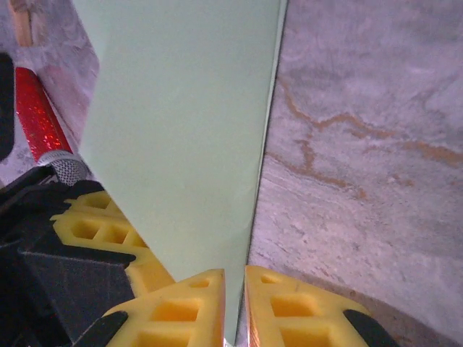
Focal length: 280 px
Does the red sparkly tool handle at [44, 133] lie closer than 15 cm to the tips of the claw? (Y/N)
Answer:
N
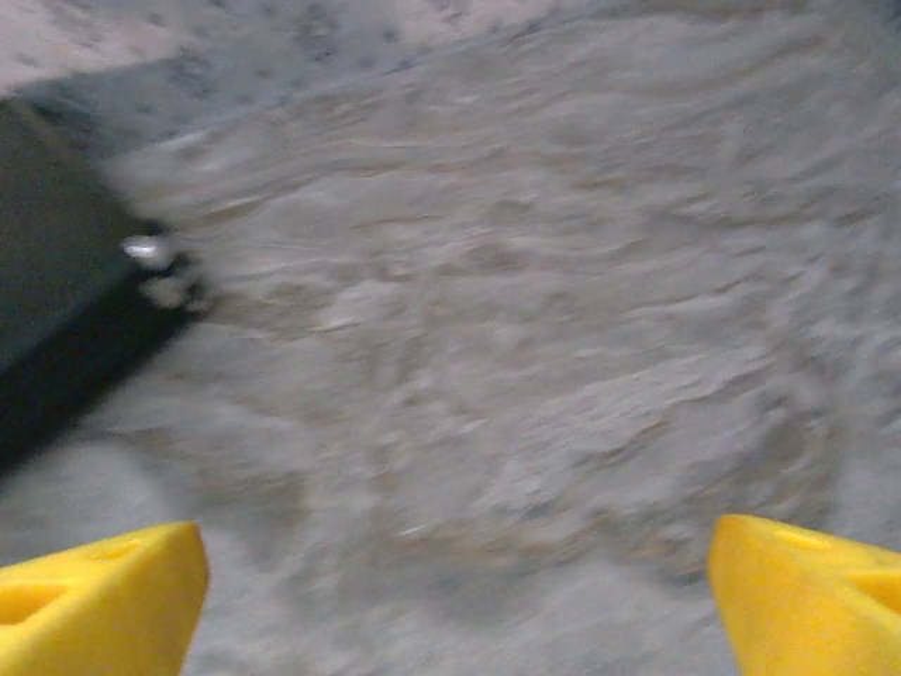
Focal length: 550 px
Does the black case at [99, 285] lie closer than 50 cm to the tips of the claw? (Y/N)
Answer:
Y
